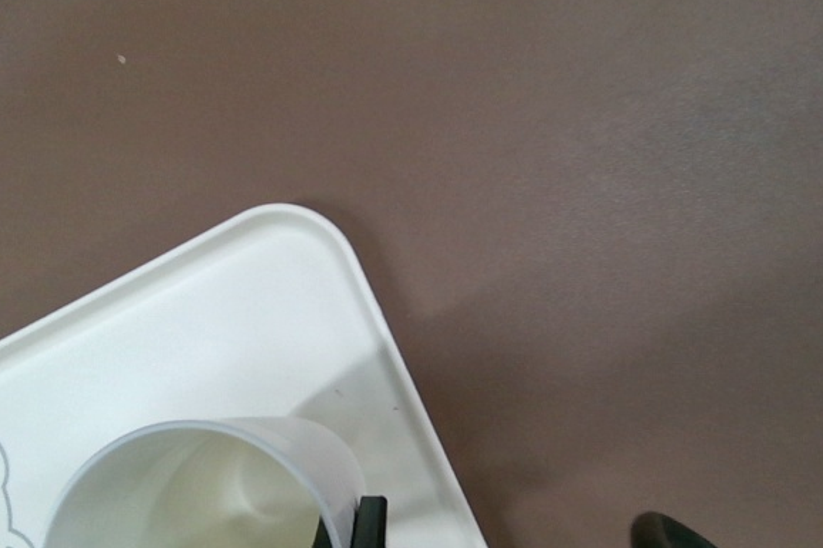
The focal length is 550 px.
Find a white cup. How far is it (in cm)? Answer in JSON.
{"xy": [185, 497], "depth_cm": 19.0}
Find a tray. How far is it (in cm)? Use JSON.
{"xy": [255, 319], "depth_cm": 22.4}
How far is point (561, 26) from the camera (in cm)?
20.7
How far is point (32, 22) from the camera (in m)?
0.239
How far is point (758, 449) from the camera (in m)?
0.201
